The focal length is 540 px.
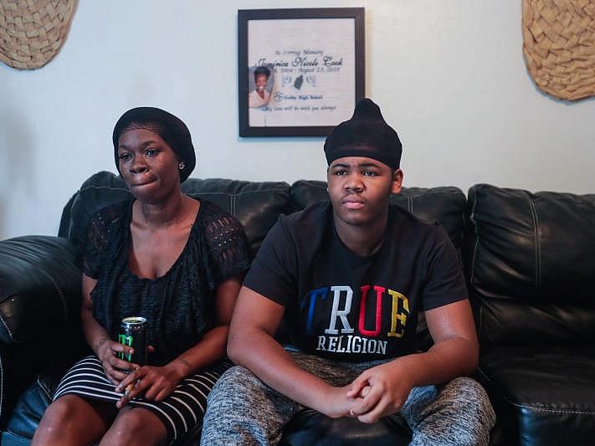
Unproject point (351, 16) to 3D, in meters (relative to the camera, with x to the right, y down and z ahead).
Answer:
(0.20, -0.78, 2.02)

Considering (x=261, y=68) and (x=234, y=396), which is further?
(x=261, y=68)

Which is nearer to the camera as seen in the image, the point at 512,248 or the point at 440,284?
the point at 440,284

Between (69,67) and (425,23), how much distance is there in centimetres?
139

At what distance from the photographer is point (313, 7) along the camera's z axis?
2.05m

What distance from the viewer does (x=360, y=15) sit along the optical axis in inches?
79.5

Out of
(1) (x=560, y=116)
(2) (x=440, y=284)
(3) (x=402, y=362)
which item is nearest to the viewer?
(3) (x=402, y=362)

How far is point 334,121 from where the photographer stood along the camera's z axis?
2.07 metres

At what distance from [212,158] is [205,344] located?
0.95m

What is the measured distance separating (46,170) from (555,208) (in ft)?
6.21

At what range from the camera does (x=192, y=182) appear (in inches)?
74.8

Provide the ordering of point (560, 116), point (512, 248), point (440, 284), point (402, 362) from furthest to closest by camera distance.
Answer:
1. point (560, 116)
2. point (512, 248)
3. point (440, 284)
4. point (402, 362)

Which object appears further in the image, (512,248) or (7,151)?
(7,151)

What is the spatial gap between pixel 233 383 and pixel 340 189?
1.60 ft

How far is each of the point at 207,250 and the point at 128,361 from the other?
1.17 feet

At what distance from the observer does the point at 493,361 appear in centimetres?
148

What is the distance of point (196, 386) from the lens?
127 centimetres

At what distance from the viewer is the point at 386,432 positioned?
3.58 ft

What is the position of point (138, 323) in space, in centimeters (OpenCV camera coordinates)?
(-33, 21, 114)

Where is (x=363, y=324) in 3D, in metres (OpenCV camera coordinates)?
(0.16, 0.24, 1.30)

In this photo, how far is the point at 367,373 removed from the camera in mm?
1008

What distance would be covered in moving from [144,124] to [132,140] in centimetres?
5

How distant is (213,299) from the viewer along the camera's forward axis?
1429mm
